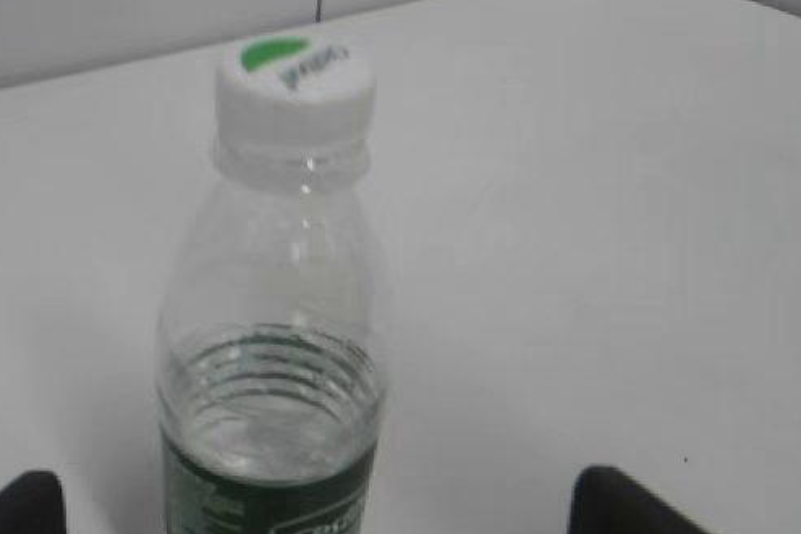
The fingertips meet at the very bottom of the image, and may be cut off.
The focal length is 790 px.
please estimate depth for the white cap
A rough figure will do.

6 inches

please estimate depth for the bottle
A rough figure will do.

7 inches

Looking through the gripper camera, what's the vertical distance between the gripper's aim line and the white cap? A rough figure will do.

up 2 inches

